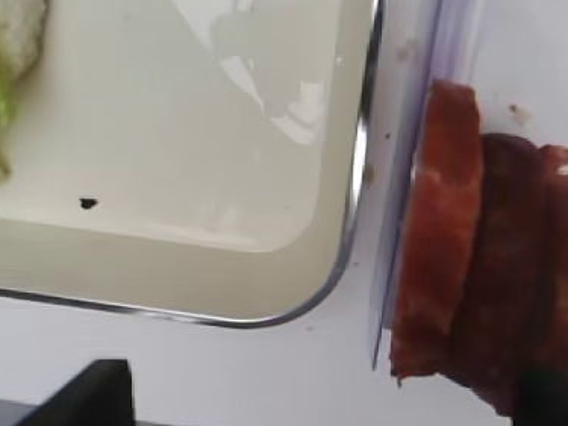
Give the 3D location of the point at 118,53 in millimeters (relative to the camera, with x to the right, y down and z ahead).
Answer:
(-44, -42, 199)

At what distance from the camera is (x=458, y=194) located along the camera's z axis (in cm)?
13.0

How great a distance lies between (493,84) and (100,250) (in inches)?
4.71

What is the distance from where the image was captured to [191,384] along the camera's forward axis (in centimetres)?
24.5

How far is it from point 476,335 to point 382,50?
7.9cm

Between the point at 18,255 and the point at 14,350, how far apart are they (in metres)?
0.048

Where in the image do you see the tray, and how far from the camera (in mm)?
(215,134), 205 mm

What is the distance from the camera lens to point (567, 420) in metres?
0.094

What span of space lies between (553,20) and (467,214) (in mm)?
78

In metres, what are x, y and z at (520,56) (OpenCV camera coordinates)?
(0.060, -0.040, 0.186)

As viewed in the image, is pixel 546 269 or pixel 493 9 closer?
pixel 546 269

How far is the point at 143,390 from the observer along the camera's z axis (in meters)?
0.248

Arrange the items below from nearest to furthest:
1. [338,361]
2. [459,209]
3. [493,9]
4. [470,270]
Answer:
[459,209], [470,270], [493,9], [338,361]

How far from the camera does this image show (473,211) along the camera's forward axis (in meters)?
0.130

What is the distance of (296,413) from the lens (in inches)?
9.62

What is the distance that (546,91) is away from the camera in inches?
7.44

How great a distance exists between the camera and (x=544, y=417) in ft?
0.328
